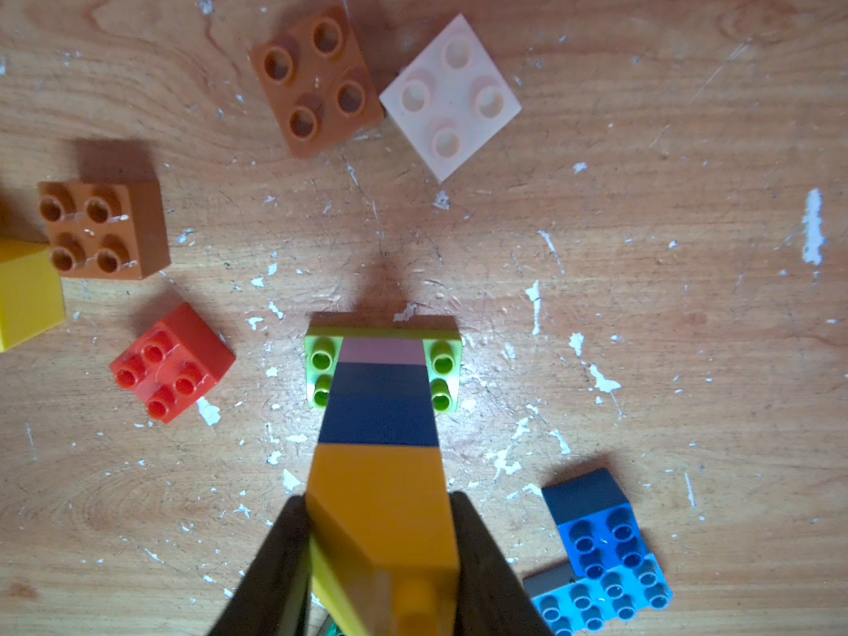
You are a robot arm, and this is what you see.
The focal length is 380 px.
> Pulling a string tight with the white square plastic brick @ (451, 102) as the anchor and the small blue square brick @ (590, 509) as the far end, which way does it stretch in the image, right or left?
right
> If the white square plastic brick @ (451, 102) tows the small blue square brick @ (590, 509) behind it, which way is the pair heading in the image, left or right?
left
